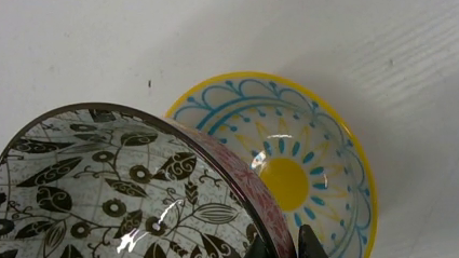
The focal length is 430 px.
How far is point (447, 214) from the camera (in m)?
0.224
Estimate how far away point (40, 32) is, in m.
0.300
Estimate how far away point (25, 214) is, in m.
0.159
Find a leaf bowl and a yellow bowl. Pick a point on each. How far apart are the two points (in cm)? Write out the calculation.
Leaf bowl: at (121, 207), depth ≈ 17.5 cm
Yellow bowl: at (299, 176), depth ≈ 24.0 cm
Gap in the image plane ≈ 7.6 cm
Depth gap = 24.0 − 17.5 = 6.5 cm
Straight-line distance = √(gap in the image plane² + depth gap²) = √(7.6² + 6.5²) = 10.0 cm
